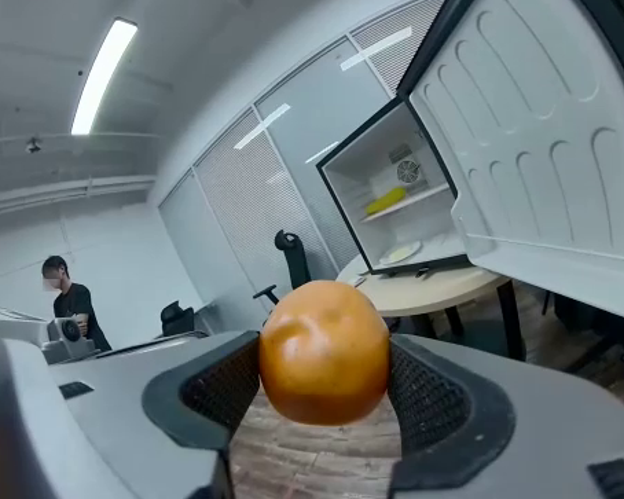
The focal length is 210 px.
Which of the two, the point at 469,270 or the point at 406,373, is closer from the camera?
the point at 406,373

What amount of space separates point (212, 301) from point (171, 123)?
2564 millimetres

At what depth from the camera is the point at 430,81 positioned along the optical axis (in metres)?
0.27

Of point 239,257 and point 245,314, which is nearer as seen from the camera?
point 239,257

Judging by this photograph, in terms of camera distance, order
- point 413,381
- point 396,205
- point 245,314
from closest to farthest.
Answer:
point 413,381
point 396,205
point 245,314

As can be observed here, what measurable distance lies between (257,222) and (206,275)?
1292 millimetres

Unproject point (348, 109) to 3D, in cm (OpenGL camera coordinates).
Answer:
(28.7, 112.9, -144.5)

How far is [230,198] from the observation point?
7.109 feet

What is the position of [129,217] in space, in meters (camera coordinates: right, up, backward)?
(-2.677, 0.420, -2.487)

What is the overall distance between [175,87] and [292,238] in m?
2.58

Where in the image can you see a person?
(63, 294)

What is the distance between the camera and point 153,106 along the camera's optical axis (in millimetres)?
2078

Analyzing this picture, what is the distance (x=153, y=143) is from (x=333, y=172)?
10.650 ft

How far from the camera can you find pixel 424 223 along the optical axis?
717 millimetres

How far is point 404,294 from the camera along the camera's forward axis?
21.89 inches

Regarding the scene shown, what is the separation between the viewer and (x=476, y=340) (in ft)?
3.26

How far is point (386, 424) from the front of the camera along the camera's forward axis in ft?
2.76

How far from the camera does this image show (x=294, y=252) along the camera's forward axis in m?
1.75
